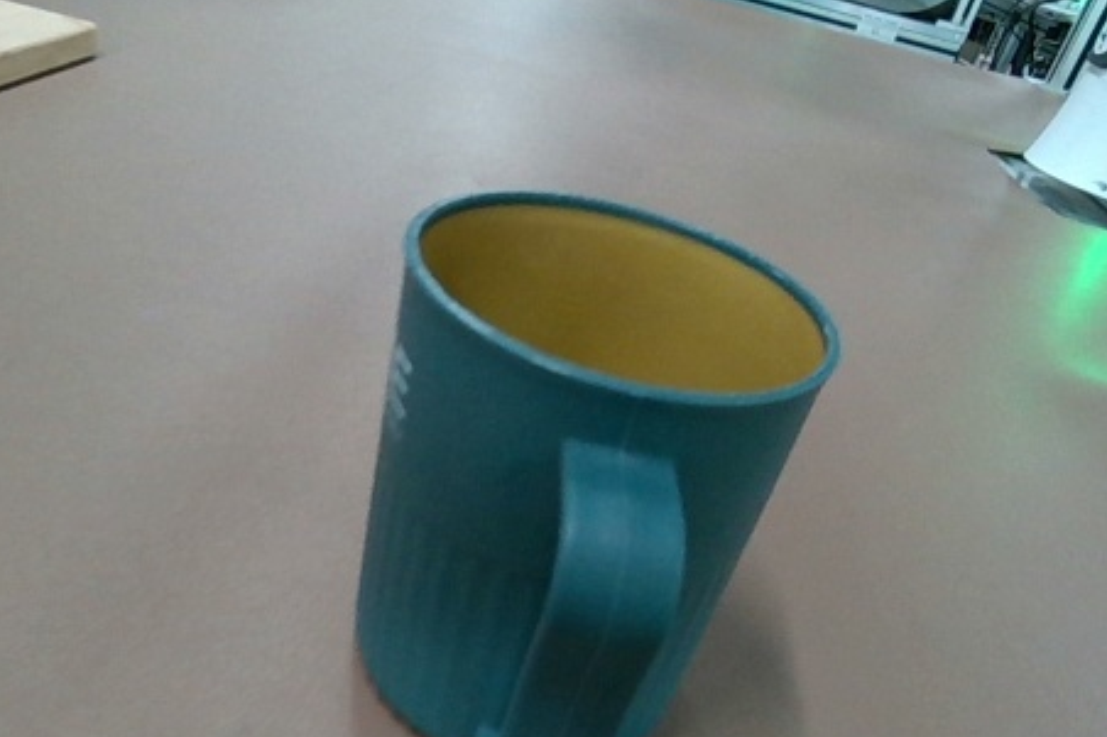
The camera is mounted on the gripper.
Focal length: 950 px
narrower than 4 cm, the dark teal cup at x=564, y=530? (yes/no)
No.

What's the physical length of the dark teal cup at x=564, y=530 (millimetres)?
close to 117 mm

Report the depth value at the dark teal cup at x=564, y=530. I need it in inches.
Estimated at 5.2 in.

